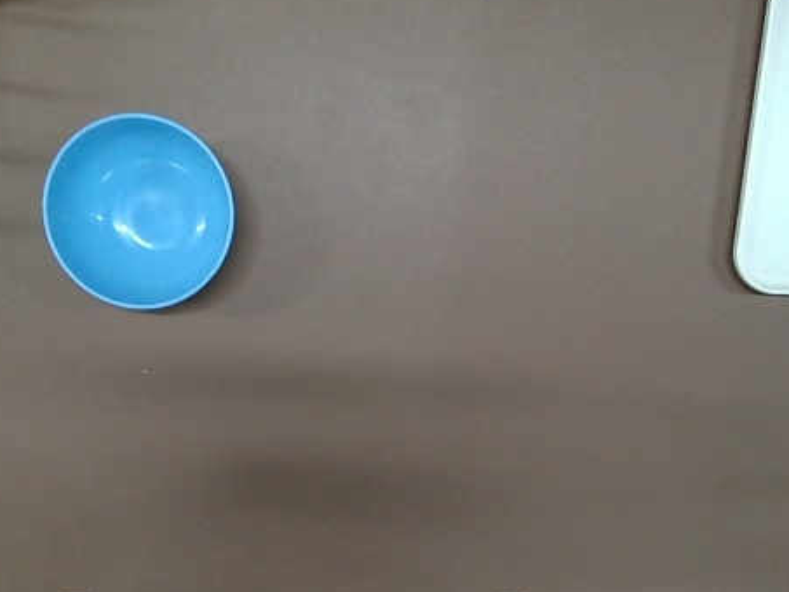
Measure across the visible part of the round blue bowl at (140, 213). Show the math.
True size ≈ 13.7 cm
Edges: (139, 114), (139, 310)
Apparent size = 310 - 114 = 196 px
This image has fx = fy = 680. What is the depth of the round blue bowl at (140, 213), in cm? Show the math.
Distance = focal length · true size / apparent size = 680 · 13.7 / 196 = 47.5 cm
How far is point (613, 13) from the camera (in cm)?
49.4
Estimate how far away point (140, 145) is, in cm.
48.4
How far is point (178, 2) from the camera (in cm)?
49.5
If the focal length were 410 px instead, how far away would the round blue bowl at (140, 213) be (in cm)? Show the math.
Distance = focal length · true size / apparent size = 410 · 13.7 / 196 = 28.7 cm
